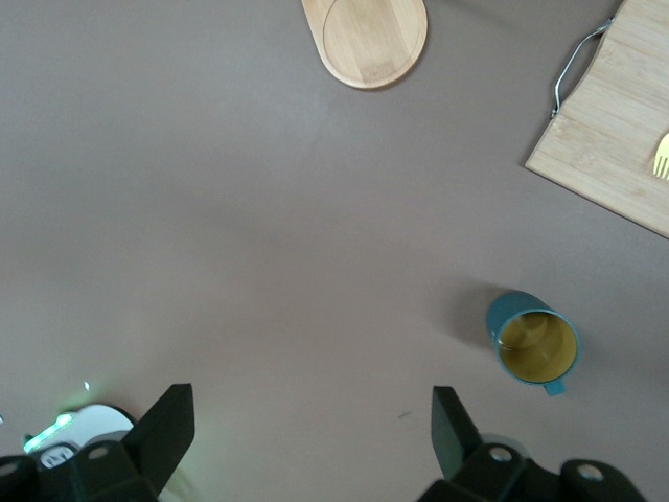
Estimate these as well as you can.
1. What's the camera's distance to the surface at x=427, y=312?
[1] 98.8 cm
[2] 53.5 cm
2
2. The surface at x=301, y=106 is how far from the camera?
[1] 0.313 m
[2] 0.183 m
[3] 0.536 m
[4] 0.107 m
3
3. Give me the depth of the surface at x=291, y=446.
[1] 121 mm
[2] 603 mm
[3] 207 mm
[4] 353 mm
2
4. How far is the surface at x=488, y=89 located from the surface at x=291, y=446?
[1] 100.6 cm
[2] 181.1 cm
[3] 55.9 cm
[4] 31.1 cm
3
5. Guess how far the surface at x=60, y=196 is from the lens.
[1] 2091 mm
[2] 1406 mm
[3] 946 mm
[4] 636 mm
4
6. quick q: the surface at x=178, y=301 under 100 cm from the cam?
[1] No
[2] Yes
2
